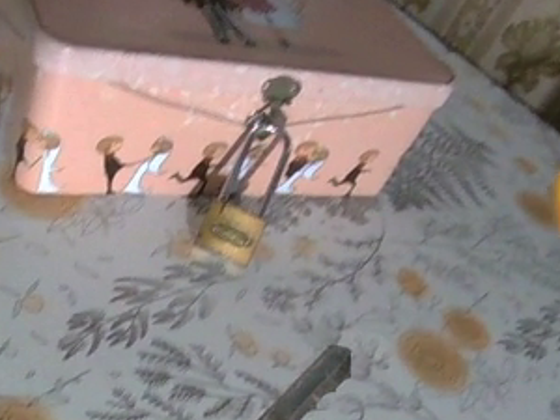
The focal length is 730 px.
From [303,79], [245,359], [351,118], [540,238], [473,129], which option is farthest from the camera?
[473,129]

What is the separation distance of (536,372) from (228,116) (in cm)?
21.9

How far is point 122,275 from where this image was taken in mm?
339

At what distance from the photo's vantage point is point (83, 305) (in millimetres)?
316

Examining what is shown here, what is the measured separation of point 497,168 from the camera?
0.58 meters

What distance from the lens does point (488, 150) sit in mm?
602

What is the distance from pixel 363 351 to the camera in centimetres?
36.9

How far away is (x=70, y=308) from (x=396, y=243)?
217 millimetres

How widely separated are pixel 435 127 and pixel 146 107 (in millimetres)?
306

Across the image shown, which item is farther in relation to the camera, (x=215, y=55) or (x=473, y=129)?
(x=473, y=129)

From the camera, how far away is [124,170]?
1.214 feet

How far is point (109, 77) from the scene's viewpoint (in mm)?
325

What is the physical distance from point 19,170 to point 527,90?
21.68 inches

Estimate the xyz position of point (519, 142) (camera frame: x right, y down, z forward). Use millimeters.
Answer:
(191, -52, 636)

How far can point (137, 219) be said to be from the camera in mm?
374

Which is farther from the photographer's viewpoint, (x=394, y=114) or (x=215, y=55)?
(x=394, y=114)

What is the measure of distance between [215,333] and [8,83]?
163 millimetres

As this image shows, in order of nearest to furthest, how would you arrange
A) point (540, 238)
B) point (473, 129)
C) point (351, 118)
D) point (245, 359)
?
point (245, 359), point (351, 118), point (540, 238), point (473, 129)

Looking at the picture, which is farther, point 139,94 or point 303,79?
point 303,79

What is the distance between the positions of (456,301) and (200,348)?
17.4cm

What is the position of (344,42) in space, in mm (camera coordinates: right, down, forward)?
(33, -91, 421)

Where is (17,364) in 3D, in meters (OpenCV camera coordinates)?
(-0.106, 0.062, 0.278)

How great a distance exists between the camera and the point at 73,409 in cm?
27.4
